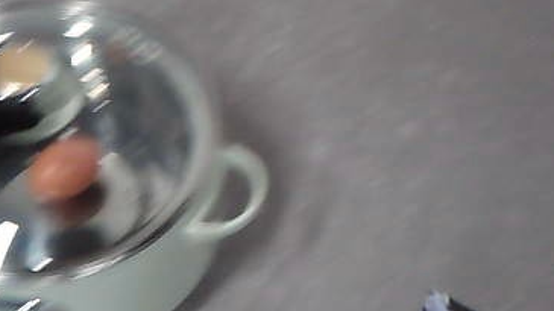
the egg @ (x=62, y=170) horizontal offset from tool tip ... Left: 91 mm.
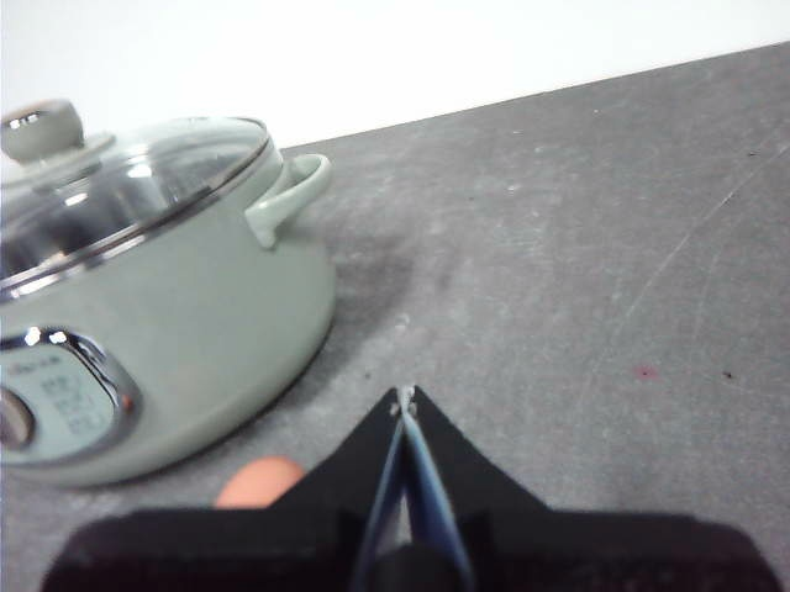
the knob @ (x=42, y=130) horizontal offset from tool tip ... Left: 198 mm.
